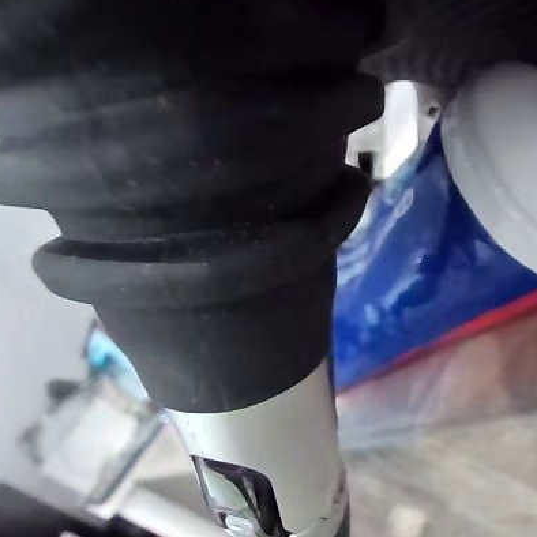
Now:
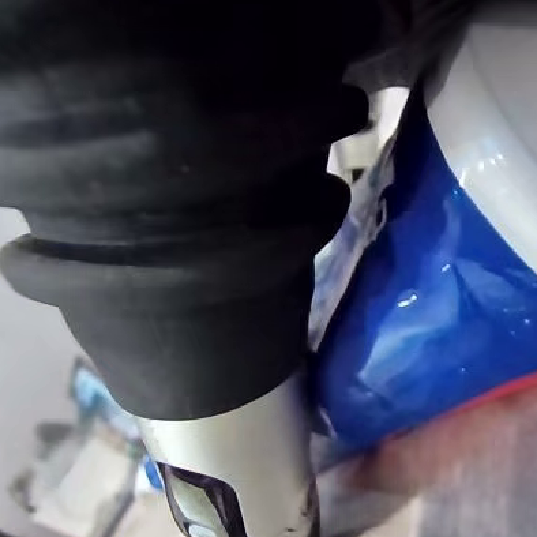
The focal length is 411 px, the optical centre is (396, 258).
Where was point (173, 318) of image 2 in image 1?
on the gripper
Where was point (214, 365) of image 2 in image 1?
on the gripper
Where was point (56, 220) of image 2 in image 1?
on the gripper
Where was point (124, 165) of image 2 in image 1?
on the gripper
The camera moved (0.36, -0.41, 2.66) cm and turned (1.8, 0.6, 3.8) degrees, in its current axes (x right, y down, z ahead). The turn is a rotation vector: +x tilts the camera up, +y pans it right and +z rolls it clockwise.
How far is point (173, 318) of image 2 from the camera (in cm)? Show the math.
Same point in image 1: it moves with the camera, so can't triangulate
Estimated depth ≈ 7.0 cm
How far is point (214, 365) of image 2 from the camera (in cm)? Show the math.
Same point in image 1: it moves with the camera, so can't triangulate
Estimated depth ≈ 7.8 cm
